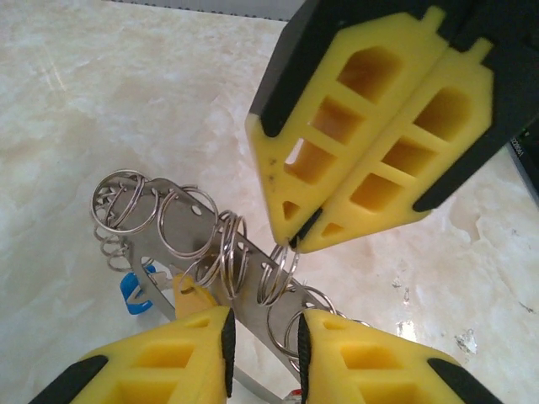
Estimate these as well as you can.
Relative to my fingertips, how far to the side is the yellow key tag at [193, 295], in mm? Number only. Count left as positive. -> 26
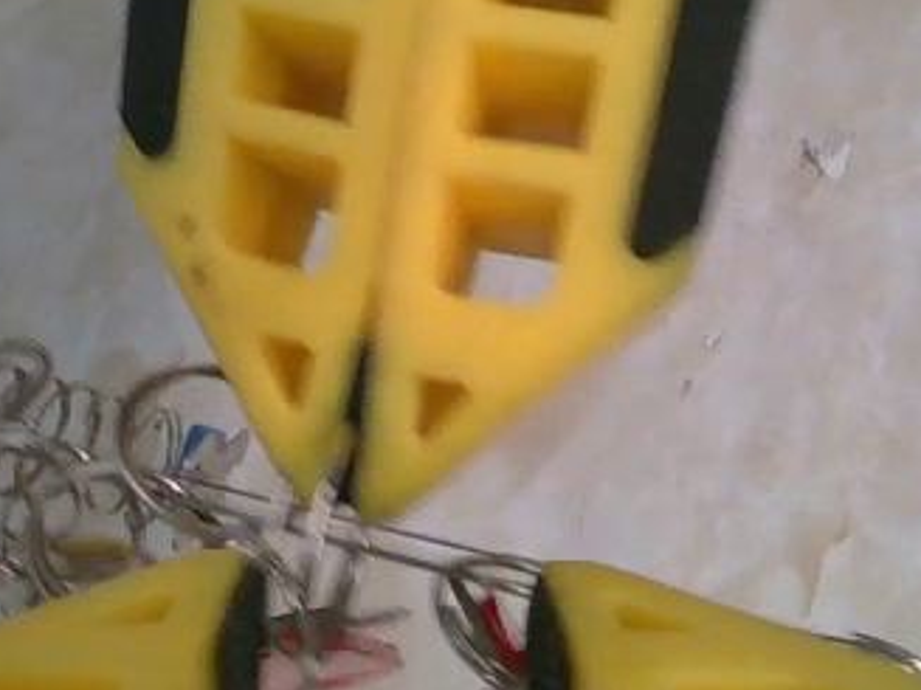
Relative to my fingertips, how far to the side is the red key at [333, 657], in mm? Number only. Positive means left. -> 16
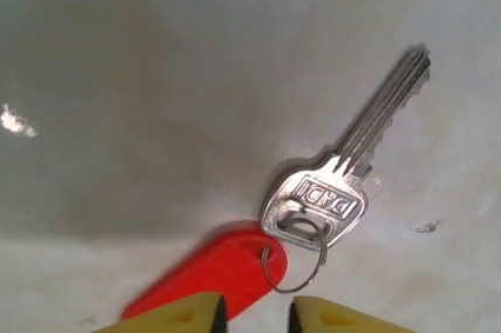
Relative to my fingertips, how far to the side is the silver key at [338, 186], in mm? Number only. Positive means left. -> -19
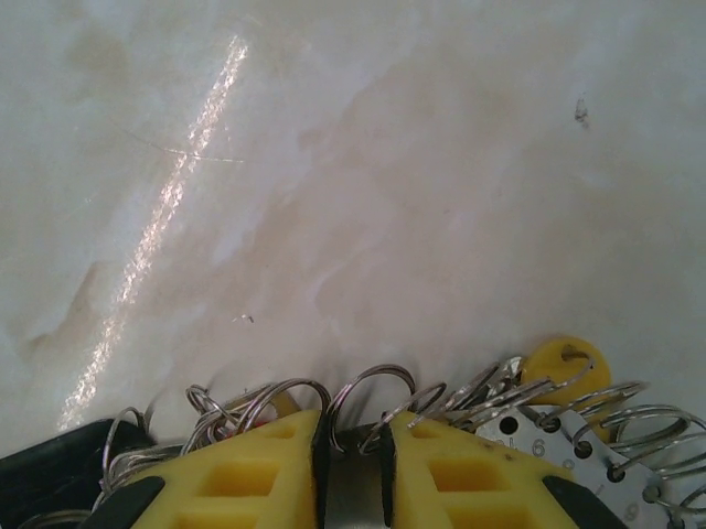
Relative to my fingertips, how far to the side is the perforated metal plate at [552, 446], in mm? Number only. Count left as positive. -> -44
